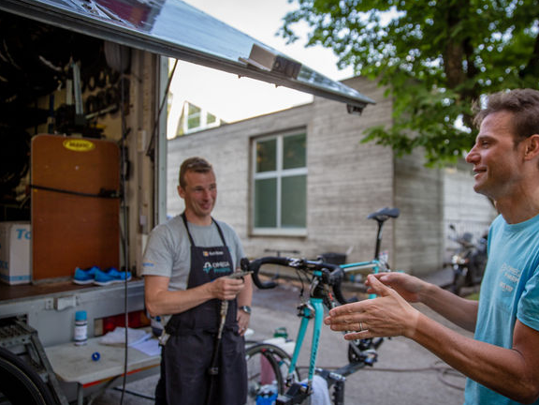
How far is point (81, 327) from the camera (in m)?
2.773
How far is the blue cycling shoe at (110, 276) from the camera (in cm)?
310.9
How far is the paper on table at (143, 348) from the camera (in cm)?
289.8
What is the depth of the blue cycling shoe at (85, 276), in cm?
314.5
